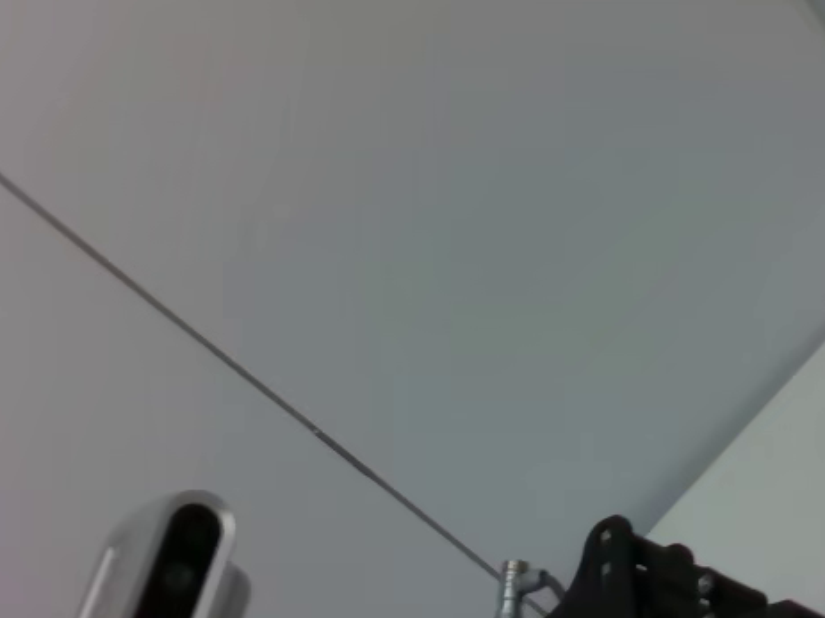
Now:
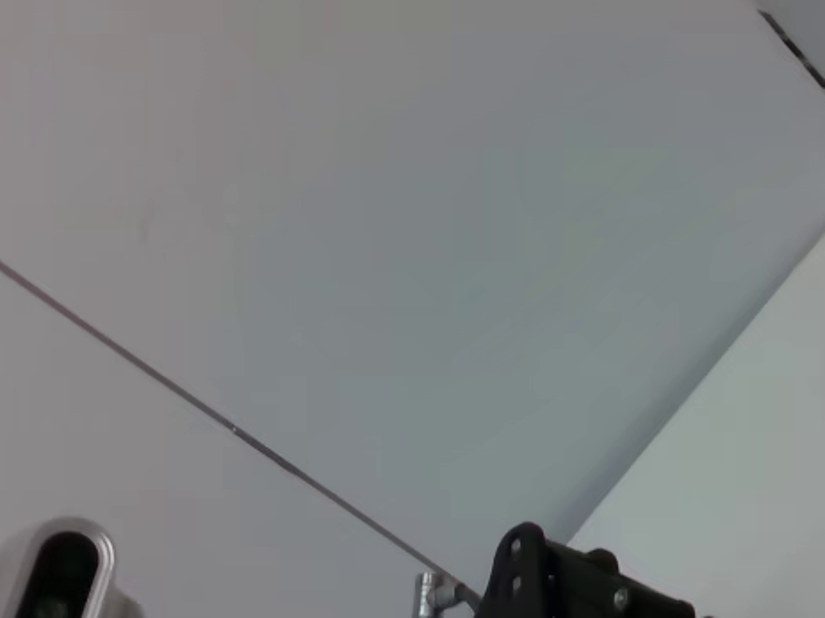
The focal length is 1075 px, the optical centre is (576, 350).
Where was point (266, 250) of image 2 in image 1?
[354, 260]
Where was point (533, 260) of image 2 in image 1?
[605, 281]
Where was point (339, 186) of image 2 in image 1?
[426, 202]
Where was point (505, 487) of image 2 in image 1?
[567, 499]
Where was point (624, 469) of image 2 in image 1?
[684, 489]
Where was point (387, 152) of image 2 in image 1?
[472, 172]
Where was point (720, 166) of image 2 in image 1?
[792, 198]
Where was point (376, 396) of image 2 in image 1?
[450, 404]
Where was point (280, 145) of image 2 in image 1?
[373, 162]
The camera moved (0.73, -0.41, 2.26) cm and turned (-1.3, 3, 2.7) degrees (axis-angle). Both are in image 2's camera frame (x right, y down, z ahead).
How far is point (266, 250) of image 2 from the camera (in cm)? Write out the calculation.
Match in image 1: (354, 260)
Lens distortion: small
With the camera's turn undone = (354, 260) rotated by (1.3, -3, -2.7) degrees = (289, 246)
Shift in x = 289 - 266 = 23 px
Pixels from centre = 289 - 576 = -287 px
Depth = (focal length * move right - pixels from centre * move ahead) / shift = (1075 * 0.73 - (-287) * 2.26) / 23 = (784.75 - (-648.62)) / 23 = 1433.37 / 23 = 62.3 cm
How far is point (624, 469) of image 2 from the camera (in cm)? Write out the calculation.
Match in image 1: (684, 489)
Lens distortion: small
With the camera's turn undone = (684, 489) rotated by (1.3, -3, -2.7) degrees = (633, 460)
Shift in x = 633 - 624 = 9 px, too small to triangulate
Depth by eye ~ 75.0 cm
